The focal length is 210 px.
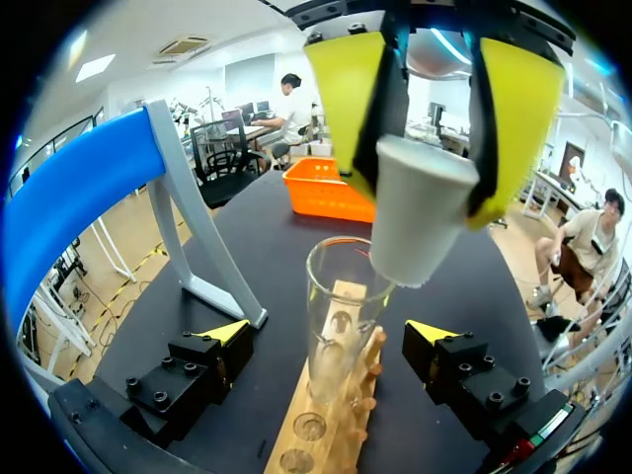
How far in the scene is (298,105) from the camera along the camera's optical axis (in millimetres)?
1949

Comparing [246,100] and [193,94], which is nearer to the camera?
[193,94]

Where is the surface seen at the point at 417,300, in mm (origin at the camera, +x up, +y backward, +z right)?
(-80, -279, 134)

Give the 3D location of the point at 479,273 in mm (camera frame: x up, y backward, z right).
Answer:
(-51, -318, 292)

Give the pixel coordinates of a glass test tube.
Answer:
[340, 322]

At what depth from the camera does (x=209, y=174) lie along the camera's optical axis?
4.542 feet

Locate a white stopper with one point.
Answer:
(410, 231)

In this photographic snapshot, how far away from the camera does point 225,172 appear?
1.539 meters

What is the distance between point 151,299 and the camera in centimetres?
25.4

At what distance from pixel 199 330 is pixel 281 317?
118 mm

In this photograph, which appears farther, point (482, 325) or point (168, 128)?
point (482, 325)

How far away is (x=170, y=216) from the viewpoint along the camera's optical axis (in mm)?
215

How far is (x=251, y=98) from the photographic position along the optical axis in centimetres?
433.3

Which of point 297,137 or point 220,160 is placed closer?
point 220,160

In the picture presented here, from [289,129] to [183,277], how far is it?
2.328 meters

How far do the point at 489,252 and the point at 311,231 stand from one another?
0.398 meters

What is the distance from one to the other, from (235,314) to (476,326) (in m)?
0.341

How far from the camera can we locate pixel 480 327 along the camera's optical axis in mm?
232

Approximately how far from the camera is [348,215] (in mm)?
423
